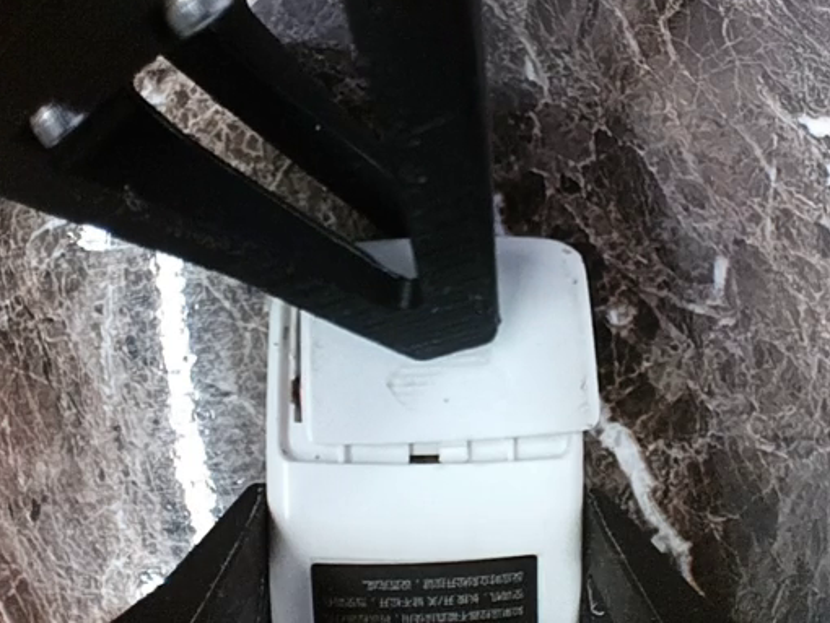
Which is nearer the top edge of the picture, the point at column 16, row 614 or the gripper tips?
the gripper tips
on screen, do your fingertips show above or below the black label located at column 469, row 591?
above
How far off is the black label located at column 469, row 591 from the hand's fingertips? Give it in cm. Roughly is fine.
2
